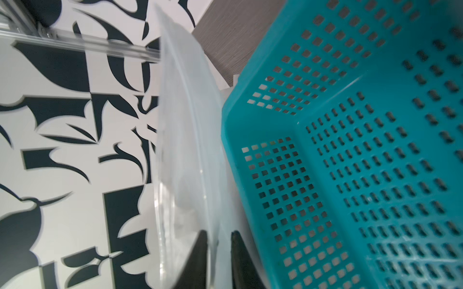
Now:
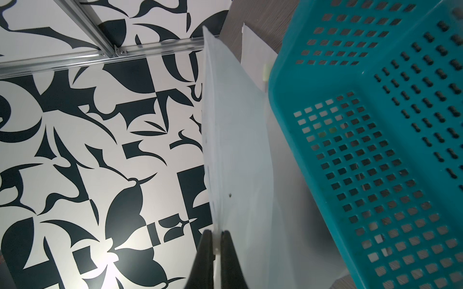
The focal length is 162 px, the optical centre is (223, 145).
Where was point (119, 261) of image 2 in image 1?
out of view
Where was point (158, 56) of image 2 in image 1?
[102, 54]
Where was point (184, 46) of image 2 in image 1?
[137, 53]
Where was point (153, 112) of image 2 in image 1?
[83, 115]
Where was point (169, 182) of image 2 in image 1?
[89, 205]
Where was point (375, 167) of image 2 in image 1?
[304, 208]
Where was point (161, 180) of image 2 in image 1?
[77, 201]
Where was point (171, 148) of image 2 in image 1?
[100, 162]
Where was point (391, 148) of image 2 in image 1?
[315, 191]
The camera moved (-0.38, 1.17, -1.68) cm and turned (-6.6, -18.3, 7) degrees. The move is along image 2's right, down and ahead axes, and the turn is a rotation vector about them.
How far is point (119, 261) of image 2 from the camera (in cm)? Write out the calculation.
In image 1: out of view, so can't triangulate
Depth ≈ 66.1 cm
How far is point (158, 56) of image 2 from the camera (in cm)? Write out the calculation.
In image 1: (102, 54)
Lens distortion: small, but non-square pixels can throw off triangulation
Depth ≈ 65.1 cm
